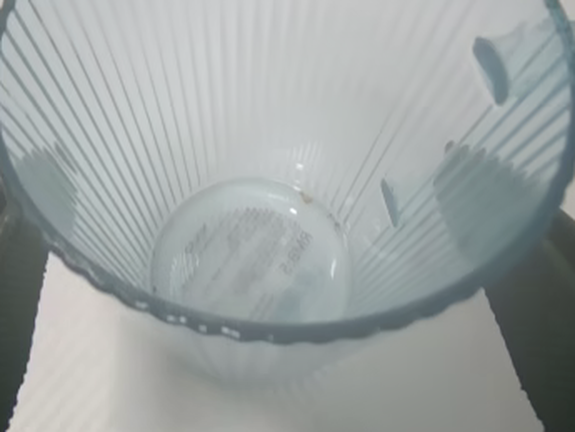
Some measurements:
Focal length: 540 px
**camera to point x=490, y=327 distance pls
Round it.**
18 cm

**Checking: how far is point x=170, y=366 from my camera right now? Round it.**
16 cm

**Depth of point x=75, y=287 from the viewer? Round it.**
17 cm

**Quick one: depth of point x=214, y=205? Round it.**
16 cm

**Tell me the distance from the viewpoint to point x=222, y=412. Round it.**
16 cm

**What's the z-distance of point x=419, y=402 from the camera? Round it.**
17 cm

